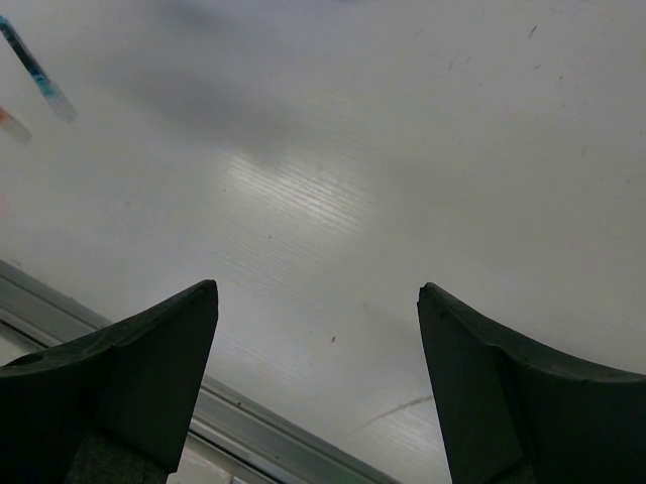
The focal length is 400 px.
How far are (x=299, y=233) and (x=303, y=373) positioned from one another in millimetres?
118

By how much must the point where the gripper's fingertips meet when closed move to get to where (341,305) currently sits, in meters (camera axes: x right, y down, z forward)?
(0.014, 0.035, 0.178)

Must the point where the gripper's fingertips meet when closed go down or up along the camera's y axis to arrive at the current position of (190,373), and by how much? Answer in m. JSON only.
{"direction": "down", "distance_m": 0.023}

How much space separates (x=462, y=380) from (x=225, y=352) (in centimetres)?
28.5

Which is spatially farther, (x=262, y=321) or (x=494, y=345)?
(x=262, y=321)

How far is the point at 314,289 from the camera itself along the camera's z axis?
33.2 cm

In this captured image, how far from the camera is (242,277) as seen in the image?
345mm

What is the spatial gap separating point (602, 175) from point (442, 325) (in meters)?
0.252

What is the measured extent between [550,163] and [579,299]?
104 mm

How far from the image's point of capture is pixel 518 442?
0.070m

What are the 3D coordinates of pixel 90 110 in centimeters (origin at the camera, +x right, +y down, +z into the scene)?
(-23.5, -12.5, 38.2)

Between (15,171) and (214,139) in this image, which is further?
(15,171)

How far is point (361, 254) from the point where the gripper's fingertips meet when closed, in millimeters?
178

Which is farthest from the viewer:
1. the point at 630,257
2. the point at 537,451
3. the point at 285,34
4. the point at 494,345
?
the point at 285,34

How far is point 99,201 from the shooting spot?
1.237 ft

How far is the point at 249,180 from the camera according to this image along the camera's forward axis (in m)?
0.346

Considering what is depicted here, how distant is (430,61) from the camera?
0.319 meters

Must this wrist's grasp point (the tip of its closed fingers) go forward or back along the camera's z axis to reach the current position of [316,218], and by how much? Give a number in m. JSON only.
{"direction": "forward", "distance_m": 0.184}

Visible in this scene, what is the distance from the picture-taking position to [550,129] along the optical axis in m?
0.299

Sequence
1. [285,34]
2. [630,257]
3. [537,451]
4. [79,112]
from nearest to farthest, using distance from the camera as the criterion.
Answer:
1. [537,451]
2. [630,257]
3. [285,34]
4. [79,112]

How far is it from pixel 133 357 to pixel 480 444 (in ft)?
0.262

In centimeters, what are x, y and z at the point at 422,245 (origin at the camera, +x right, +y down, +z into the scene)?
(7.2, 0.5, 31.5)

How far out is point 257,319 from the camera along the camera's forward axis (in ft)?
1.120

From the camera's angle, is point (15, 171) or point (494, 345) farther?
point (15, 171)

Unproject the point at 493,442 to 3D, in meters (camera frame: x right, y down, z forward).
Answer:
(0.033, 0.042, 0.081)

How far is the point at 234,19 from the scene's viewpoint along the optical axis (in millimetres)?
354

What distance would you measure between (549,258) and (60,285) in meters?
0.440
